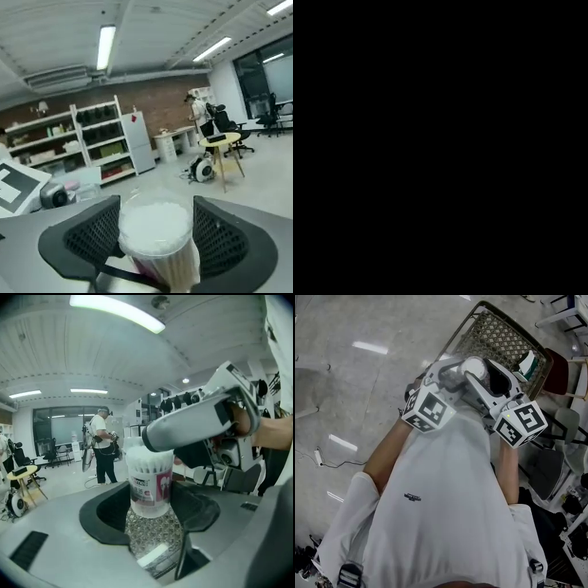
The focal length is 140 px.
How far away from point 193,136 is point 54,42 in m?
4.319

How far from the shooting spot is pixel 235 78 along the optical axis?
3.996m

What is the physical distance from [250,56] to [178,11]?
328.9 cm

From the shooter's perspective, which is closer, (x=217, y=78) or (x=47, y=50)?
(x=47, y=50)

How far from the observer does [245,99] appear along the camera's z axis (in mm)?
4156

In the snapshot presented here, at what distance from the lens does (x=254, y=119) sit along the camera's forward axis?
3890 millimetres

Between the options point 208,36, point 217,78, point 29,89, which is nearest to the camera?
point 208,36

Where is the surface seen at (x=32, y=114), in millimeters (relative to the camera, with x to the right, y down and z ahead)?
(-2971, -754, 3142)

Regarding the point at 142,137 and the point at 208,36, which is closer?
the point at 208,36

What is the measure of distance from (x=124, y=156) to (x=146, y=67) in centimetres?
278.0

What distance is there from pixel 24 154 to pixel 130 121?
271.5cm

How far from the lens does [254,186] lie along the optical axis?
1.674 metres

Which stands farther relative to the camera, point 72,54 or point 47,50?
point 72,54

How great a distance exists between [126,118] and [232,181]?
2.608m

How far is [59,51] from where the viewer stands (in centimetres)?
210.7

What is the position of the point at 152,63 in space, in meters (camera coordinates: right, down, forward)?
(0.150, -2.454, 3.782)

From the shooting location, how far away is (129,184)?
10.463 feet

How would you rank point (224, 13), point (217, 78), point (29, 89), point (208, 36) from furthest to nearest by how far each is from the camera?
point (217, 78), point (29, 89), point (208, 36), point (224, 13)

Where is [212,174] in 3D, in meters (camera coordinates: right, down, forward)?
(1.103, 0.496, 2.264)

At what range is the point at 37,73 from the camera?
241.2 centimetres

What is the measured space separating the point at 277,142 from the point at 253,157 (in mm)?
982

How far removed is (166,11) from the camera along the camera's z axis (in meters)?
1.729

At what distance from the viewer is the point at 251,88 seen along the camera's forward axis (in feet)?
12.551
